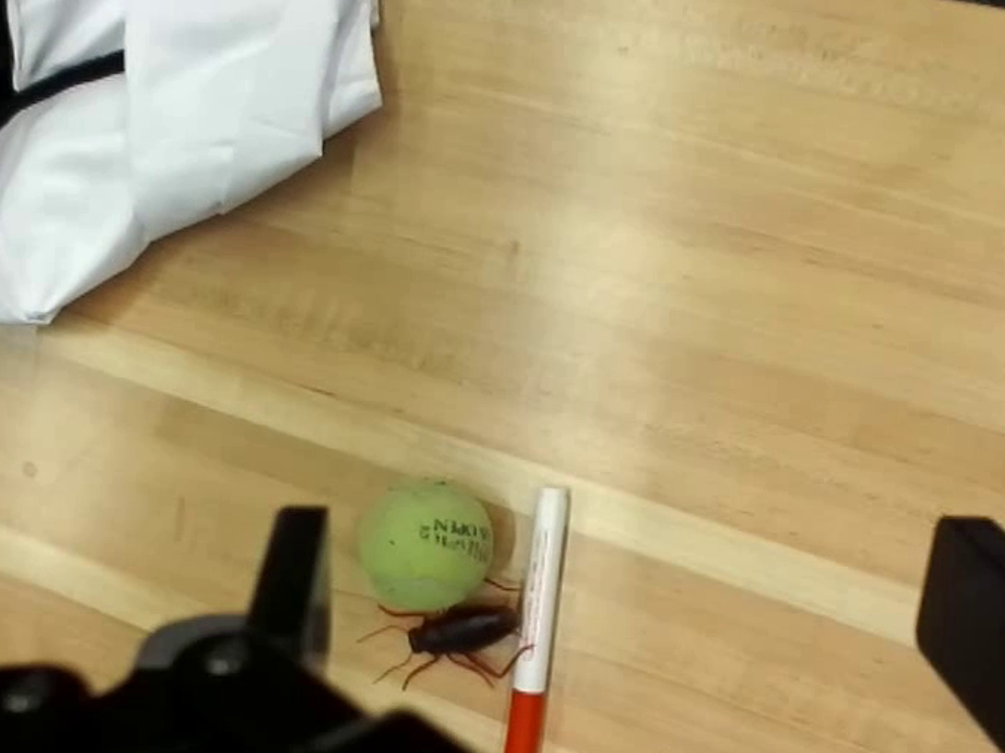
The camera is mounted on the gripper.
* **the green tennis ball grasp width:** 6.3 centimeters.
* **line length the red cap at column 529, row 704 to the marker at column 555, row 500:** 10.0 centimeters.
* **the green tennis ball depth (from camera):** 49.3 centimeters.
